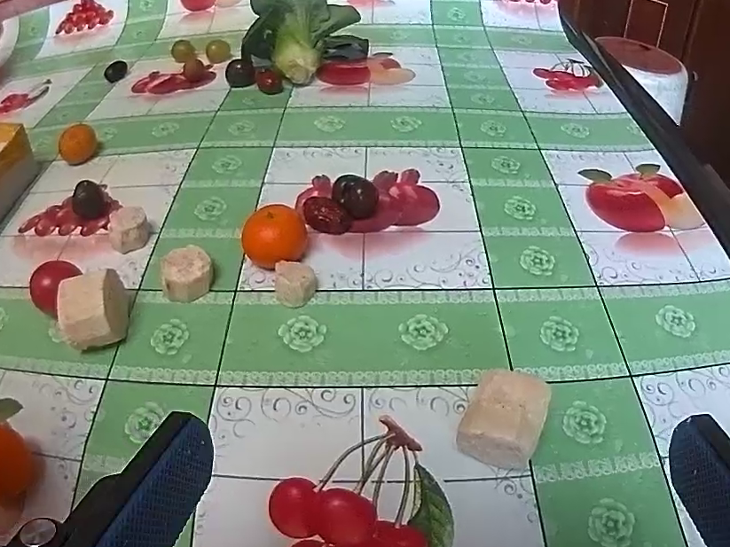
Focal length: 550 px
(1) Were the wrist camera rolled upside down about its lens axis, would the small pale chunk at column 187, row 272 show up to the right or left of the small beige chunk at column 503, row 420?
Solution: right
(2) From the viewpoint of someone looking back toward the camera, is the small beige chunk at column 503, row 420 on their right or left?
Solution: left
